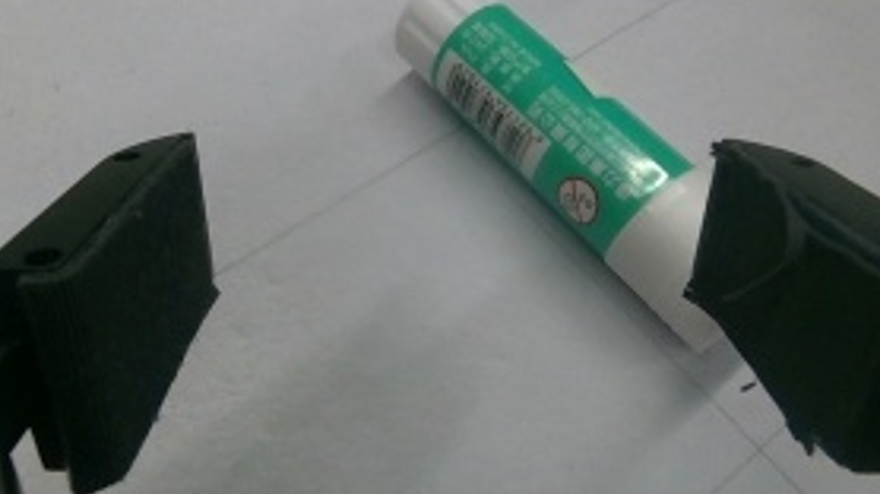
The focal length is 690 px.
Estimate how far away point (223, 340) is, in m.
0.136
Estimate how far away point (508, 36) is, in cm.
14.4
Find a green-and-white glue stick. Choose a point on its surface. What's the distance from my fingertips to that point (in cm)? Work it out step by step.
Where the fingertips would meet: pixel (439, 214), depth ≈ 10.8 cm
Green-and-white glue stick: pixel (606, 172), depth ≈ 13.0 cm
Ahead = object depth - fingertip depth = 13.0 - 10.8 = 2.2 cm
Right of the fingertips ≈ 3.3 cm
Down from the fingertips ≈ -0.9 cm
Total distance = √(ahead² + right² + down²) = √(2.2² + 3.3² + (-0.9)²) = 4.1 cm
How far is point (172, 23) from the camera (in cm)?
17.8
